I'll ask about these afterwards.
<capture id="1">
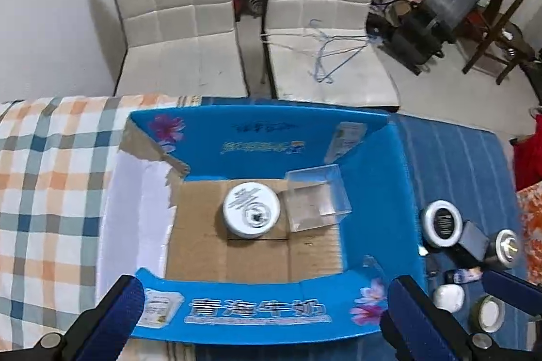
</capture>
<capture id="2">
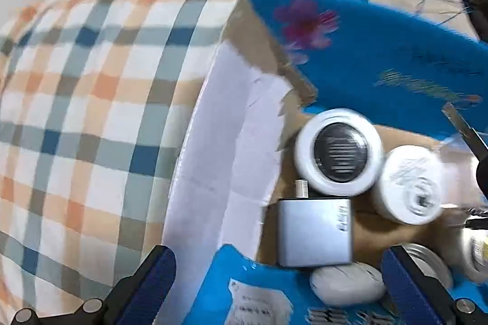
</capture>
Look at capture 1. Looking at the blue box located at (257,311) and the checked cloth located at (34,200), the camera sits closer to the blue box.
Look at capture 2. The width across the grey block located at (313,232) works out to 57 mm.
